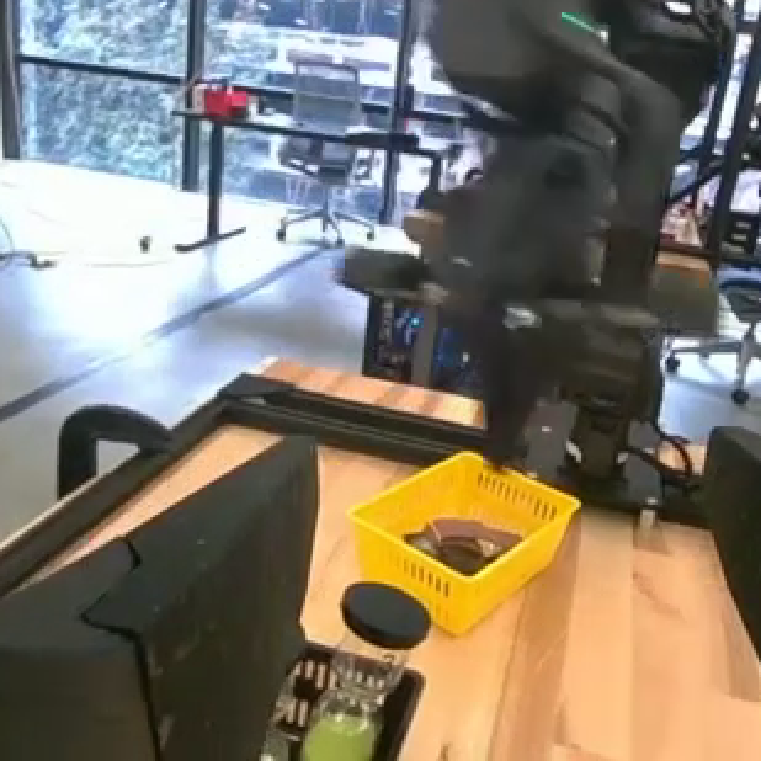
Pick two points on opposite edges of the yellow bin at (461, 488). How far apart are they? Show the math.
Physical span ≈ 12.2 cm
Opposite edges: (392, 488), (530, 577)
Apparent span = sqrt((530 - 392)^2 + (577 - 488)^2) = 164 px
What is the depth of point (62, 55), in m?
4.99
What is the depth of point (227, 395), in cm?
81.2
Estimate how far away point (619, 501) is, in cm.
71.7
